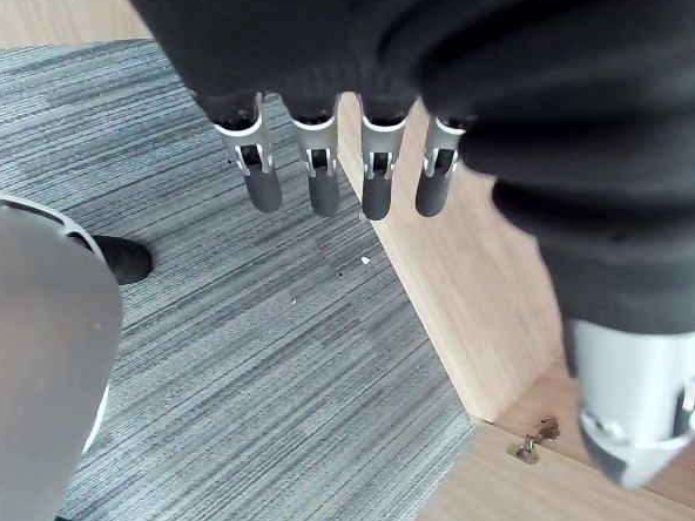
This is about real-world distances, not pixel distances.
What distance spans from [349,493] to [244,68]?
73.5 centimetres

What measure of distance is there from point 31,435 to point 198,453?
51.1 centimetres

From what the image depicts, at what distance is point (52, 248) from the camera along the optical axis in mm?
149

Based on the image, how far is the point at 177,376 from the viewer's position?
0.550 m

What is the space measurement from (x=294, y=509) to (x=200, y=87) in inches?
27.57

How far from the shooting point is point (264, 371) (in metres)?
0.600

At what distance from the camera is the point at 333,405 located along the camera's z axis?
64.3 cm

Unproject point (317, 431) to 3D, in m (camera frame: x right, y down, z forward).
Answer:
(-0.052, 0.305, 0.626)

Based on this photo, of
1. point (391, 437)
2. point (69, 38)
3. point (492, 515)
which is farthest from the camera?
point (391, 437)

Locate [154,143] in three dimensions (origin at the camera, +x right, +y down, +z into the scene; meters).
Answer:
(-0.293, -0.177, 0.569)

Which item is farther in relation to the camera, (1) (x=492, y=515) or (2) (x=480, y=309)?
(2) (x=480, y=309)

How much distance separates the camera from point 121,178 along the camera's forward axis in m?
0.548

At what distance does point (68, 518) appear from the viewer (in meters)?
0.482

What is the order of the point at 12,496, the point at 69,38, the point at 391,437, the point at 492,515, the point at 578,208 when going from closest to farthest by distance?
the point at 578,208, the point at 12,496, the point at 69,38, the point at 492,515, the point at 391,437

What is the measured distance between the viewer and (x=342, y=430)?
64.4 cm

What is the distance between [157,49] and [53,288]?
0.587 m

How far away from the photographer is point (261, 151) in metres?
0.124

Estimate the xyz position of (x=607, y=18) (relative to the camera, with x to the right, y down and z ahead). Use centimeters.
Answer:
(2.5, -2.3, 3.4)

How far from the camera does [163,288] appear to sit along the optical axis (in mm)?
555

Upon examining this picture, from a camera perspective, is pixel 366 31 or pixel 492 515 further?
pixel 492 515

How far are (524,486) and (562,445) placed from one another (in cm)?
9.6

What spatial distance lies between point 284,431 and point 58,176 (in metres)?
0.508

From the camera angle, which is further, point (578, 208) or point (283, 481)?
point (283, 481)
